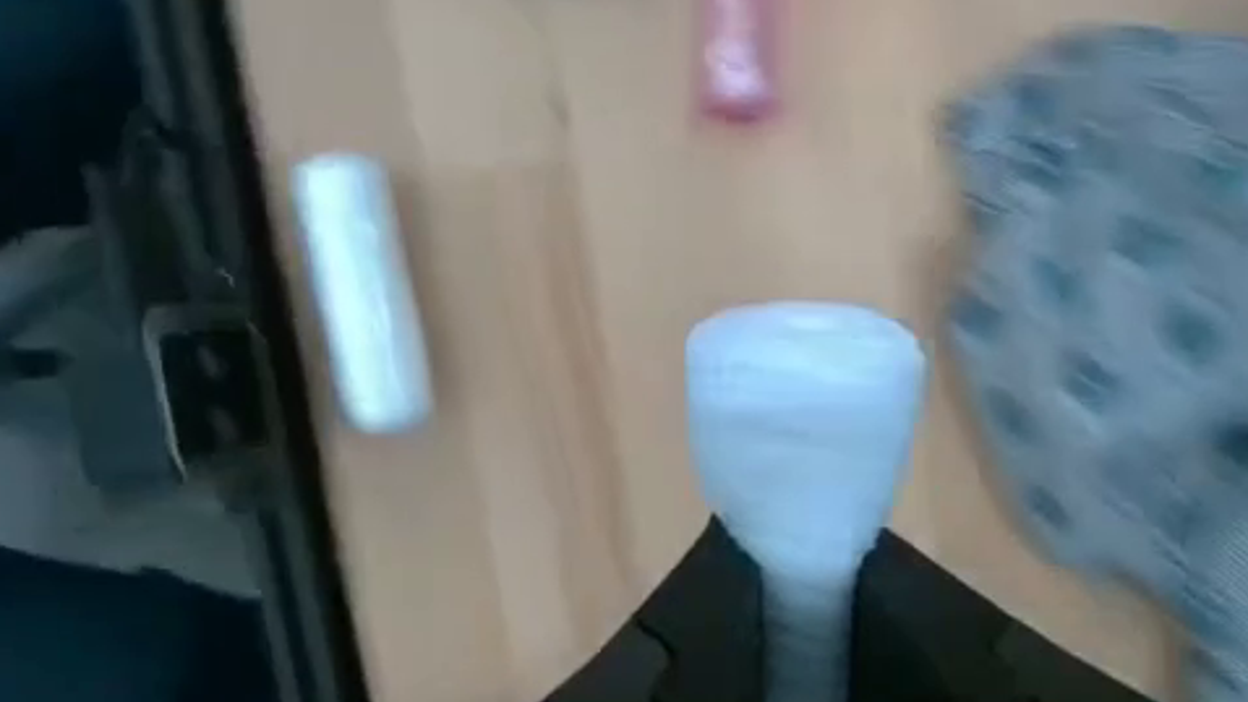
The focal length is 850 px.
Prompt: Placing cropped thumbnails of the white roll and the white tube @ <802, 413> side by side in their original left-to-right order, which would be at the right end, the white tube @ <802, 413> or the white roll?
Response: The white tube.

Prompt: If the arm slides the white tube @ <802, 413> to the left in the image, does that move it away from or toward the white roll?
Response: Toward.

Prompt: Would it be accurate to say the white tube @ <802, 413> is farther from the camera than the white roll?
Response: No.

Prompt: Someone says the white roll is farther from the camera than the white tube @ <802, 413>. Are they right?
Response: Yes.

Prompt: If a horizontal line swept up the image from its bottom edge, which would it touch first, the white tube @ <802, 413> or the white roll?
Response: The white tube.

